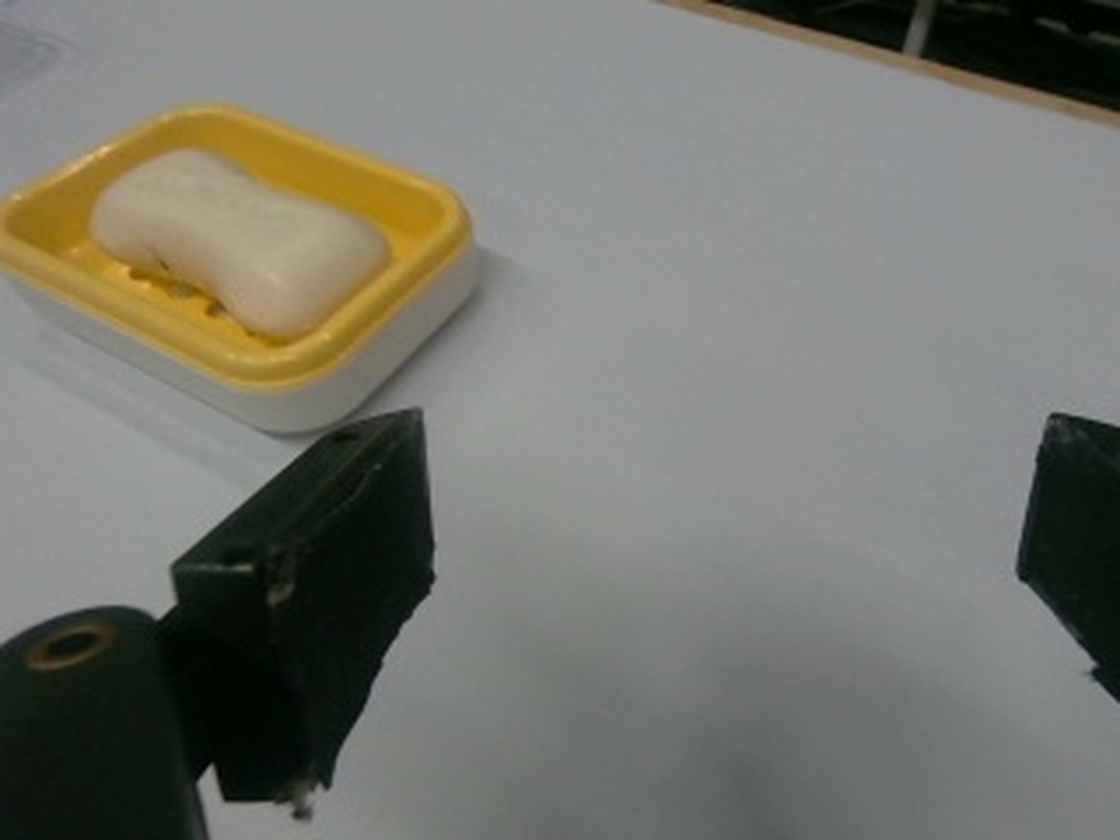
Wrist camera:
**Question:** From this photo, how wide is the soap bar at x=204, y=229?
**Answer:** 3.7 cm

